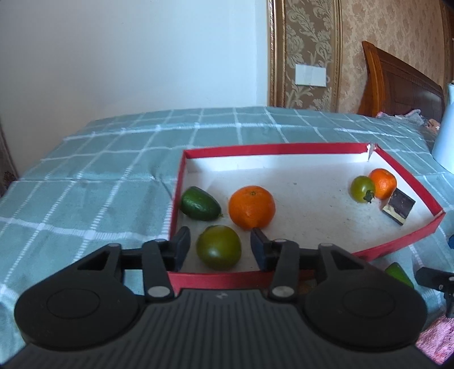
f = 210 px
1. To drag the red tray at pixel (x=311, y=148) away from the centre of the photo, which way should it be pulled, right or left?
right
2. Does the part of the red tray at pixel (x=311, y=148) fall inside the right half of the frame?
yes
